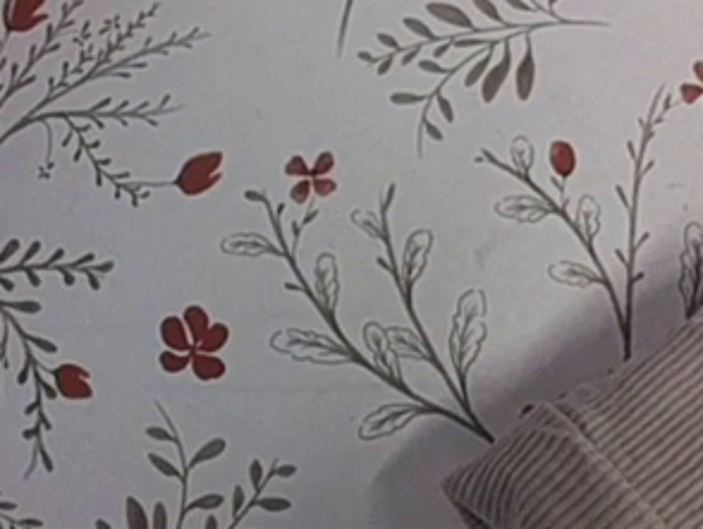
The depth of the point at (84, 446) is 0.177 m.
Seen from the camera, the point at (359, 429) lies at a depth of 0.169 m.
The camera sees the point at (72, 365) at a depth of 0.181 m.
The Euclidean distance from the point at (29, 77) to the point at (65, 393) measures 0.082 m.
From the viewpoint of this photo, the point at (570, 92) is 0.176 m away.
